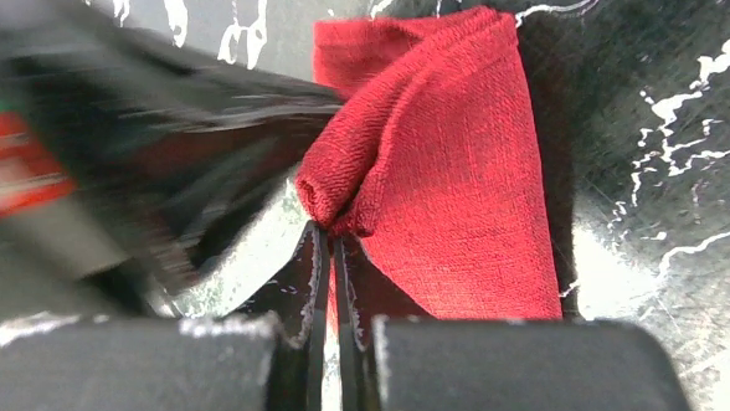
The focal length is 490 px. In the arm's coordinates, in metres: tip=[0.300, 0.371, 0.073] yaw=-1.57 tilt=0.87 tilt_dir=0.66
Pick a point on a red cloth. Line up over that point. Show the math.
Red cloth: pixel (425, 164)
Where the gripper would land: (422, 187)
Gap right in the image ≈ 0.018 m
Gap up in the image ≈ 0.018 m
Image right, in the arm's axes = (cos(yaw), sin(yaw)) = (cos(-1.57), sin(-1.57)) = (0.001, -1.000)
Image up, in the arm's axes = (-sin(yaw), cos(yaw)) = (1.000, 0.001)
Move = gap right × image right + gap up × image up = 0.018 × (0.001, -1.000) + 0.018 × (1.000, 0.001) = (0.018, -0.018) m
New position = tip + move = (0.300, 0.371) + (0.018, -0.018) = (0.318, 0.353) m
Distance to move = √(0.018² + (-0.018)²) = 0.025 m
Lined up already (within 0.02 m)? 0.025 ≥ 0.02, so no
